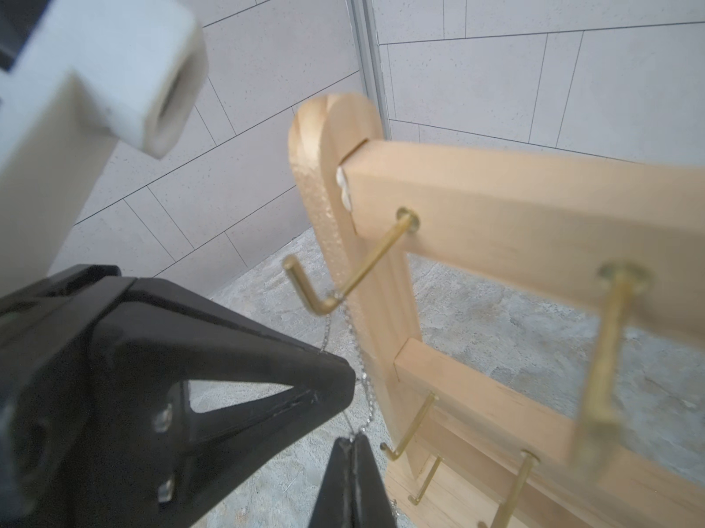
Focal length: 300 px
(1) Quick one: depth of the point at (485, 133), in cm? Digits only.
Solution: 48.8
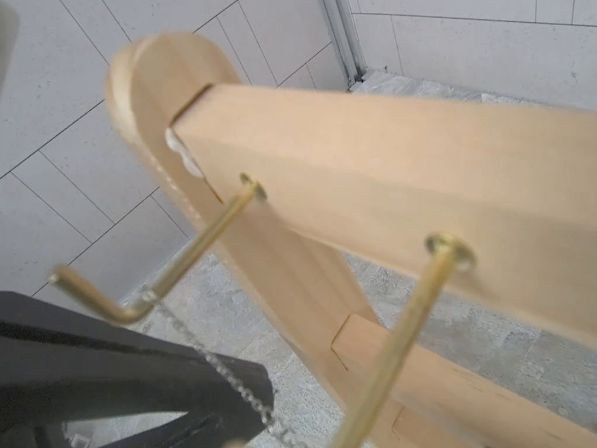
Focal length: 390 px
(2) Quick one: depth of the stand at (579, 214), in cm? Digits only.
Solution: 3.5
